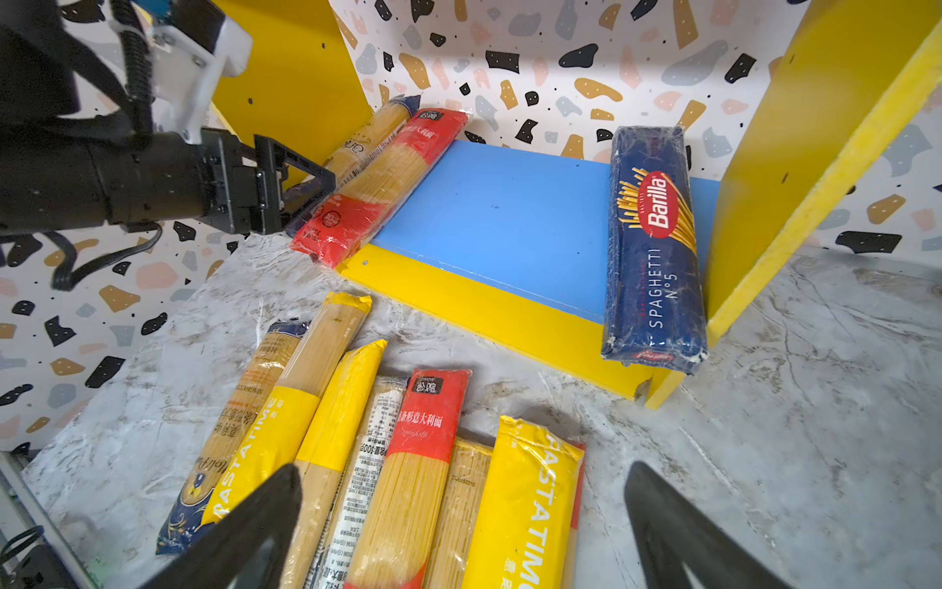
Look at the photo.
How far in front of the tool tip does the dark blue Barilla pack sit along the gripper's pointing direction, ignoring sideways offset? I need it in mm. Leave out the unit.
Answer:
196
By how much, and which way, is the dark blue Barilla pack off to the side of the gripper? I need it in mm. Leave out the unit. Count left as positive.
Answer:
-159
